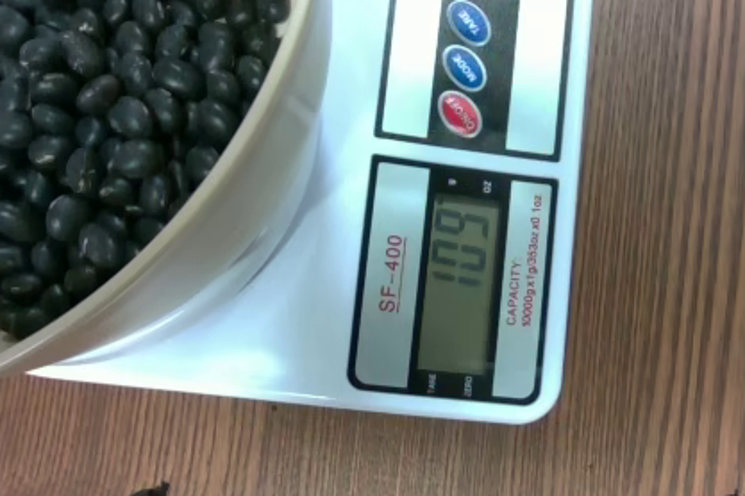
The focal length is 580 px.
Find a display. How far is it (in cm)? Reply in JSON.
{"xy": [463, 218], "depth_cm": 16.8}
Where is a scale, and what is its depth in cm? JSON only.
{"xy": [399, 311], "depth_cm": 16.5}
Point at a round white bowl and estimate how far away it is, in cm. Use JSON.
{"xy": [236, 213], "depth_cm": 9.8}
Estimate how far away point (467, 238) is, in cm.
16.8
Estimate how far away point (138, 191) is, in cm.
13.5
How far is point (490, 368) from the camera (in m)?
0.166
